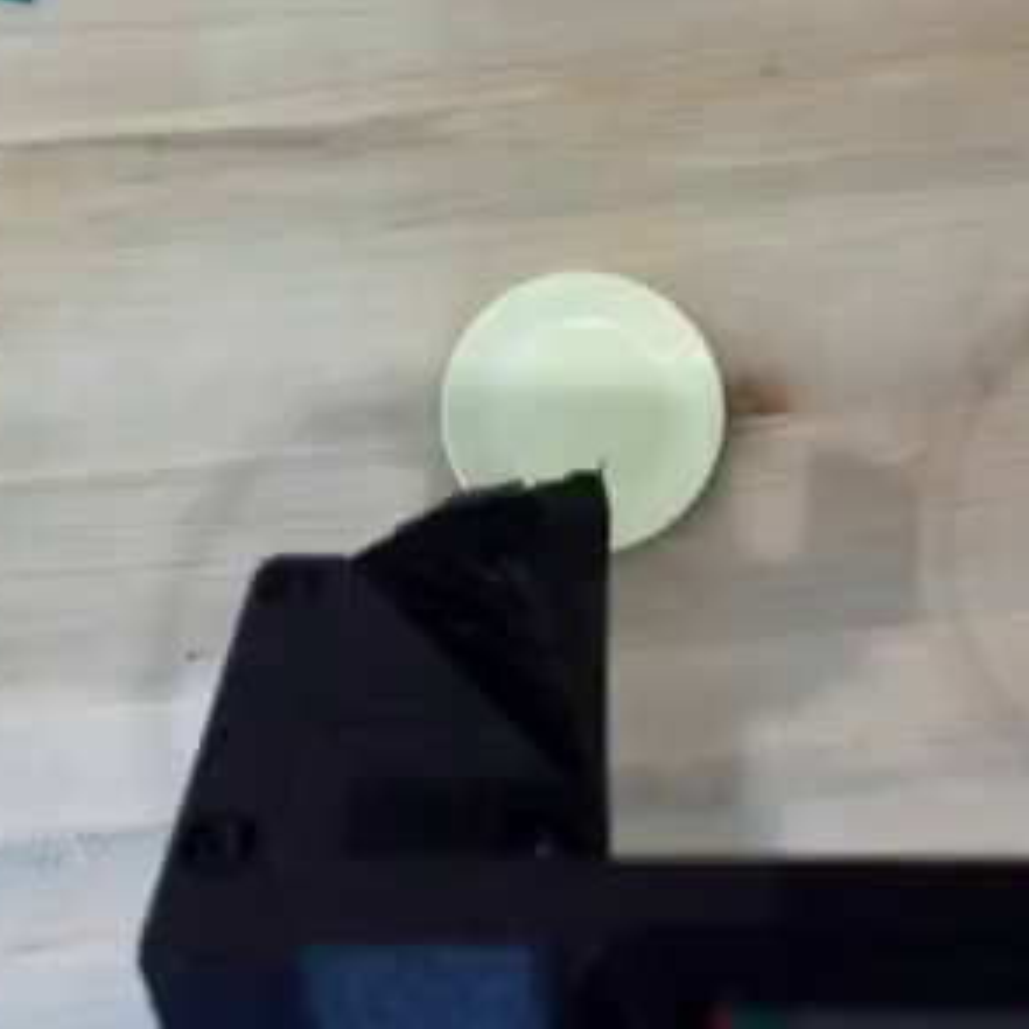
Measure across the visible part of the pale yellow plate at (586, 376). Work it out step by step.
True span ~ 11.4 cm
Edge pixels: (460, 346), (718, 454)
Span in the image = sqrt((718 - 460)**2 + (454 - 346)**2) = 280 px
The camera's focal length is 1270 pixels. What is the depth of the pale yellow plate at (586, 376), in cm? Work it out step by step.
Distance = focal length * true span / span in the image = 1270 * 11.4 / 280 = 51.7 cm
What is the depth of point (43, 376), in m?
0.513
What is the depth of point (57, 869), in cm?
50.0
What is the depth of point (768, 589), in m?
0.527
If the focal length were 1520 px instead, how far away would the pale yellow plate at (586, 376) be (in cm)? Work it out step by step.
Distance = focal length * true span / span in the image = 1520 * 11.4 / 280 = 61.9 cm
